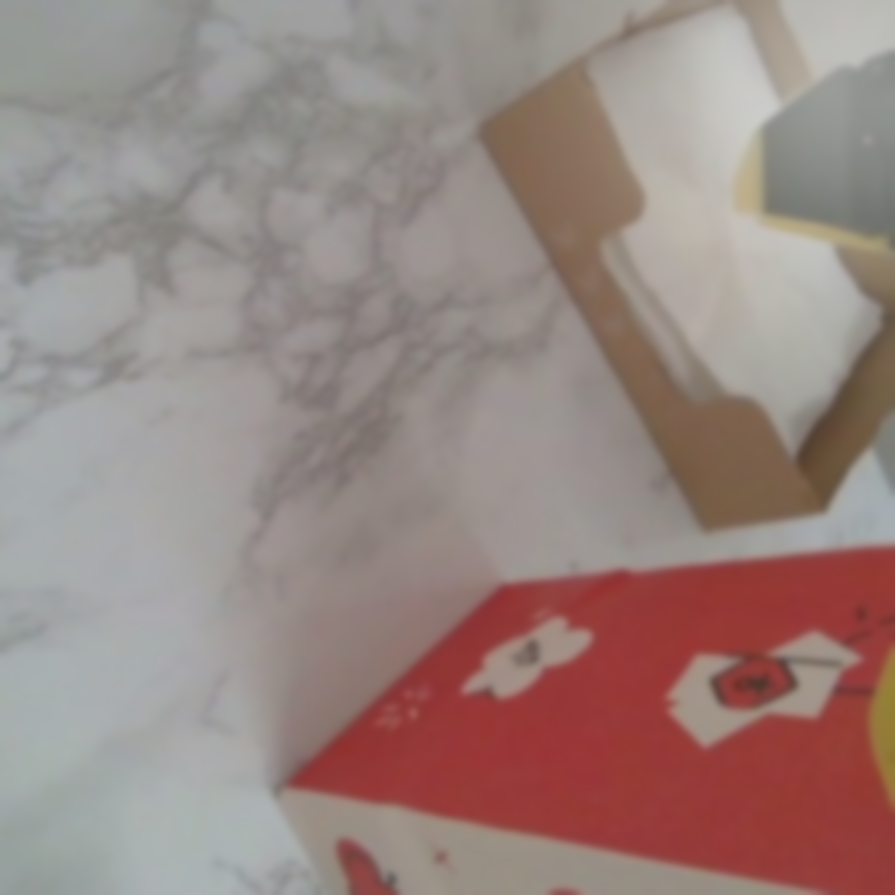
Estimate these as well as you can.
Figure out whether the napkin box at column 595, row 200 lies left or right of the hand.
Right

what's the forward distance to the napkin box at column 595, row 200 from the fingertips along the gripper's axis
0.274 meters

